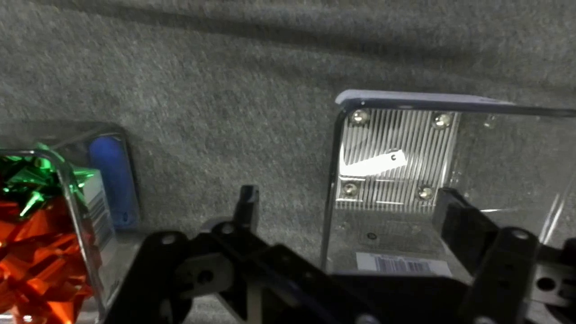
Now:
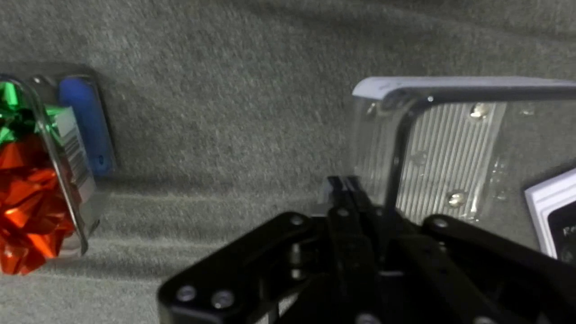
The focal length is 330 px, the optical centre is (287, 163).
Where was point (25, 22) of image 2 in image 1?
[63, 85]
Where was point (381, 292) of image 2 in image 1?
on the gripper
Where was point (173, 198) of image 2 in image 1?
hidden
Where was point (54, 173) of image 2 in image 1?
[75, 236]
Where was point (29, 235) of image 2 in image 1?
[48, 302]
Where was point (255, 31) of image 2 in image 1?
[281, 91]
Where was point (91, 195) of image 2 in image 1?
[113, 255]
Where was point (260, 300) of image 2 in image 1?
on the gripper
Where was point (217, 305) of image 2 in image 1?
on the gripper
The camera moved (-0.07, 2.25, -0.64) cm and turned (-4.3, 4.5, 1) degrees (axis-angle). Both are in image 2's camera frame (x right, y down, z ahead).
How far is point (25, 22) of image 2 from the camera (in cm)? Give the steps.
Match in image 1: (63, 85)
Lens distortion: small
Corrected for the turn = (63, 85) rotated by (4.3, -4.5, -1) degrees = (16, 57)
Disparity in y = 57 - 22 = 35 px
Pixels from centre = 57 - 163 = -106 px
Depth = (focal length × move down - pixels from centre × move ahead) / disparity = (330 × 2.25 - (-106) × (-0.64)) / 35 = (742.5 - 67.84) / 35 = 674.66 / 35 = 19.3 cm
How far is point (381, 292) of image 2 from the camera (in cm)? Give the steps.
Match in image 1: it moves with the camera, so can't triangulate
Depth by eye ≈ 7.8 cm
